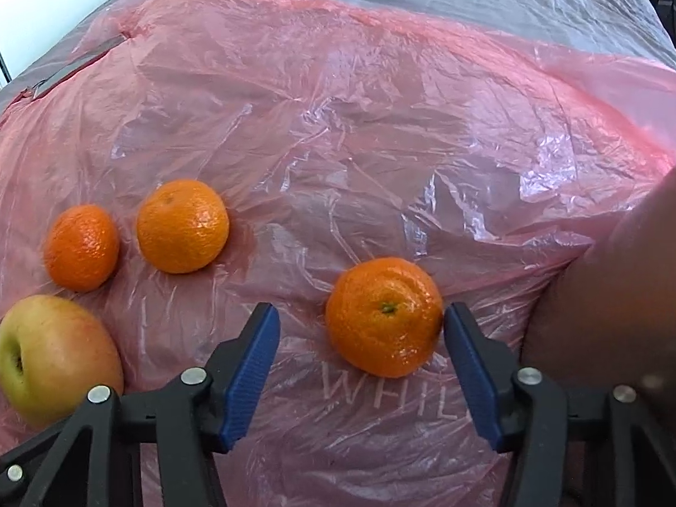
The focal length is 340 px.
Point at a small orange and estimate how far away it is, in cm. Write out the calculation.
Location: (385, 305)
Edge pixels: (331, 293), (438, 337)
Apparent size = sqrt((438 - 331)^2 + (337 - 293)^2) = 116 px
Actual size: about 4.1 cm
Distance = focal length * actual size / apparent size = 340 * 4.1 / 116 = 12.0 cm
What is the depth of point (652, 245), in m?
0.072
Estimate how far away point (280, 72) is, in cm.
21.6
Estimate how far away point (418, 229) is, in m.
0.149
